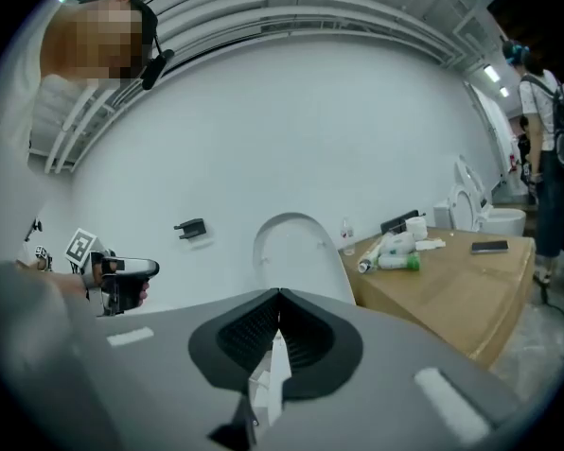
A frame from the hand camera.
Is it the spot at pixel (397, 200) or the spot at pixel (375, 297) that's closer to the camera?
Answer:
The spot at pixel (375, 297).
At what distance from the camera does the lid at (301, 254) appear, in inches?
Answer:
23.5 inches.
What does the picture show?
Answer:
A fisheye view of a white-walled room with a raised toilet seat or lid in the middle, a brown table holding bottles and other items, a person at the left holding a device, and people and another toilet at the right.
closer to camera: the spot at pixel (365, 259) or the spot at pixel (169, 108)?
Answer:
The spot at pixel (365, 259).
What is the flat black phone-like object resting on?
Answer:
The brown table
